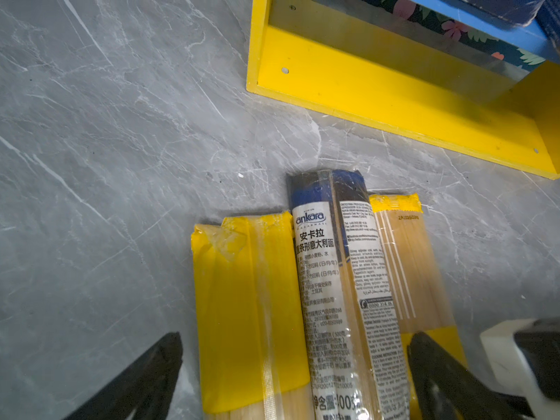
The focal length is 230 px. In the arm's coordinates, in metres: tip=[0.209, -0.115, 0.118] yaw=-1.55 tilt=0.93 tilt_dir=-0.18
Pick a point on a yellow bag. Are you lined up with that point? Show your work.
Yellow bag: pixel (253, 363)
Spot straight below the gripper: (264, 340)
Gap right in the image: about -0.005 m
Gap up in the image: about -0.014 m
Image right, in the arm's axes = (cos(yaw), sin(yaw)) = (cos(-1.55), sin(-1.55)) = (0.021, -1.000)
Image up, in the arm's axes = (-sin(yaw), cos(yaw)) = (1.000, 0.021)
Move = gap right * image right + gap up * image up = -0.005 * (0.021, -1.000) + (-0.014) * (1.000, 0.021) = (-0.014, 0.005) m
Goal = tip + move = (0.209, -0.115) + (-0.014, 0.005) = (0.195, -0.110) m
Length of the move = sqrt((-0.014)^2 + 0.005^2) = 0.015 m
Lined up (within 0.02 m)? 0.015 < 0.02, so yes
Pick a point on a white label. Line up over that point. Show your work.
White label: pixel (365, 252)
Spot straight below the gripper: (264, 340)
Gap right in the image: about 0.083 m
Gap up in the image: about 0.062 m
Image right, in the arm's axes = (cos(yaw), sin(yaw)) = (cos(-1.55), sin(-1.55)) = (0.021, -1.000)
Image up, in the arm's axes = (-sin(yaw), cos(yaw)) = (1.000, 0.021)
Move = gap right * image right + gap up * image up = 0.083 * (0.021, -1.000) + 0.062 * (1.000, 0.021) = (0.064, -0.082) m
Goal = tip + move = (0.209, -0.115) + (0.064, -0.082) = (0.273, -0.197) m
Length of the move = sqrt(0.064^2 + (-0.082)^2) = 0.104 m
Lined up before the move (within 0.02 m)? 0.104 >= 0.02, so no
